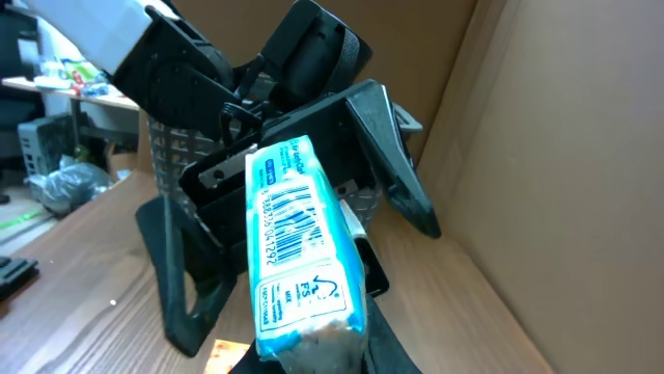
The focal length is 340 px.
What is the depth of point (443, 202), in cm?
88.2
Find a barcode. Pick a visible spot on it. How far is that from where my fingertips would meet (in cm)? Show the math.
Where the fingertips would meet: pixel (327, 310), depth ≈ 9.5 cm
Barcode: pixel (296, 226), depth ≈ 7.9 cm
Ahead = object depth − fingertip depth = 7.9 − 9.5 = -1.6 cm
Right of the fingertips ≈ -0.7 cm
Down from the fingertips ≈ -2.5 cm
Distance = √(ahead² + right² + down²) = √((-1.6)² + (-0.7)² + (-2.5)²) = 3.0 cm
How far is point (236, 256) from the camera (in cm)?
19.8
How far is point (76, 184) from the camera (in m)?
1.89
